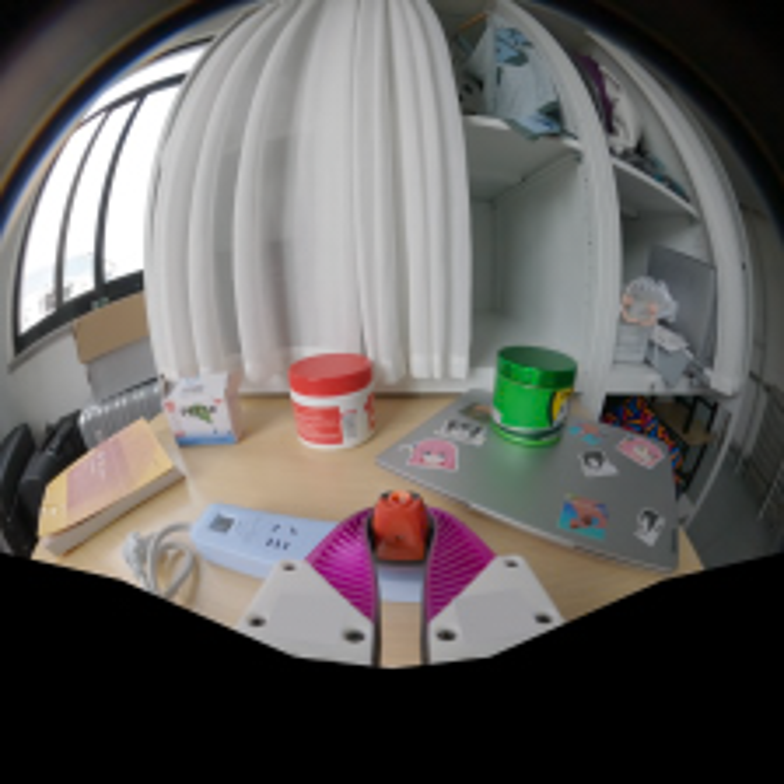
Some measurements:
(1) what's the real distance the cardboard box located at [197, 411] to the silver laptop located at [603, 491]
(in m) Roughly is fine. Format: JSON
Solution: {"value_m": 0.45}
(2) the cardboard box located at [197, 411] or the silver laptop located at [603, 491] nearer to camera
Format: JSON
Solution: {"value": "silver laptop"}
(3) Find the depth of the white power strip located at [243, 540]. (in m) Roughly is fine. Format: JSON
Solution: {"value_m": 0.17}
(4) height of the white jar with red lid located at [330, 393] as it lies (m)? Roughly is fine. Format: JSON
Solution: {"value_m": 0.09}
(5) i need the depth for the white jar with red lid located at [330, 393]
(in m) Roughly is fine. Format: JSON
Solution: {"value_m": 0.30}
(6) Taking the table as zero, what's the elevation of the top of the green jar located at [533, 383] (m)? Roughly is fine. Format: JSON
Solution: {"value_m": 0.10}
